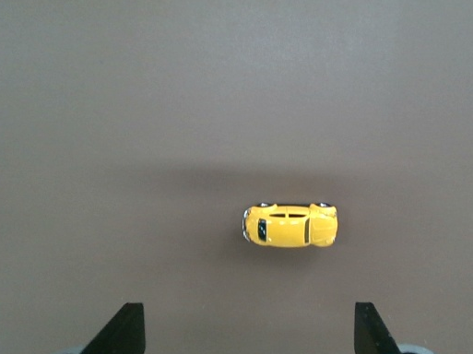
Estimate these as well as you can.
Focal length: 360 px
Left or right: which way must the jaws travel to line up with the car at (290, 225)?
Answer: Right.
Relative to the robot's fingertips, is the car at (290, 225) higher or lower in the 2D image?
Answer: Higher.
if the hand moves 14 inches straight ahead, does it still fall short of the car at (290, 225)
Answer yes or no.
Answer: No.
